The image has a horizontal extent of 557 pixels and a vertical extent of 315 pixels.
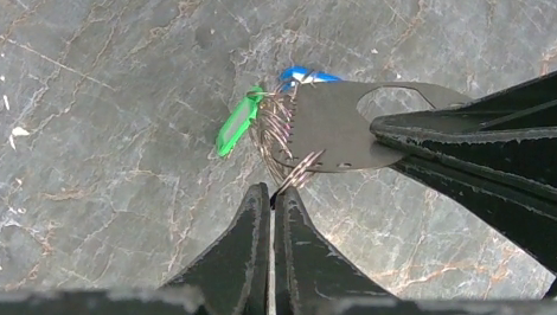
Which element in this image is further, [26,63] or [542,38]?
[542,38]

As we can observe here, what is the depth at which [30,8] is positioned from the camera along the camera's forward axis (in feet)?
0.910

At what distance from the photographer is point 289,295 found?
7.6 cm

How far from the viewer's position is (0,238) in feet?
0.891

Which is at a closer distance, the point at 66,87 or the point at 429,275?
the point at 66,87

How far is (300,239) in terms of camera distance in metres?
0.103

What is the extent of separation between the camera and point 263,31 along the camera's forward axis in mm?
317

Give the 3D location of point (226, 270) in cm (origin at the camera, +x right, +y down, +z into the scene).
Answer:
(-0.9, 1.9, 8.8)

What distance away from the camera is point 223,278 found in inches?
3.31

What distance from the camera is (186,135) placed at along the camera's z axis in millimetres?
302

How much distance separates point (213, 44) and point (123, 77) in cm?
5.7

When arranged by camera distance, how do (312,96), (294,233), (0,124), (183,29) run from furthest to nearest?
(183,29) > (0,124) > (312,96) > (294,233)

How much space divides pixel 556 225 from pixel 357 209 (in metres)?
0.219

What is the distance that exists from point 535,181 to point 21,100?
256mm

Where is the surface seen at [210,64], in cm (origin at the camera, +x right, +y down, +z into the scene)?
(-4.1, -5.6, 30.7)

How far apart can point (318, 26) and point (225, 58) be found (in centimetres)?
6.6

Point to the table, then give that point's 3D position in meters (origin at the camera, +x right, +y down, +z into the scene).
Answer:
(6,24), at (-0.148, -0.072, 0.274)

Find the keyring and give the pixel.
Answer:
[276, 126]

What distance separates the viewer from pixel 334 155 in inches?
6.41
